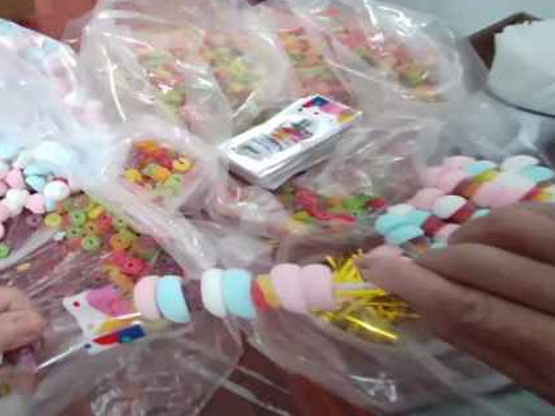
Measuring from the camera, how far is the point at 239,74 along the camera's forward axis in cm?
48.4

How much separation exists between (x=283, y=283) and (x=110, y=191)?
0.19 meters

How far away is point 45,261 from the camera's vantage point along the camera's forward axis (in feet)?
1.12

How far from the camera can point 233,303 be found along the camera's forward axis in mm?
229

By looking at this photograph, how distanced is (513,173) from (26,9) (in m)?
0.78

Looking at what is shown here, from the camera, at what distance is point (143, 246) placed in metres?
0.37

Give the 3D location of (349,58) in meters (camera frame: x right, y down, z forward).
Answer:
(0.088, -0.230, 0.523)

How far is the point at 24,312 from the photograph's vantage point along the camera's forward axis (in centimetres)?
22.1

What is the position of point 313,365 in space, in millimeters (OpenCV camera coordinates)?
(14, 132, 349)

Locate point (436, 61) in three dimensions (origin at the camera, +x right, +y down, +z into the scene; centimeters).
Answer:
(18.0, -22.7, 55.6)

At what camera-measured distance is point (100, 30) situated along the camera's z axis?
1.259 feet

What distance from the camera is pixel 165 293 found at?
230 mm

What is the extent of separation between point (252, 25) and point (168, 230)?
375mm

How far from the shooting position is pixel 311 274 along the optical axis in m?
0.23

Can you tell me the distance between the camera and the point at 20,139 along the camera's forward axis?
33.7cm
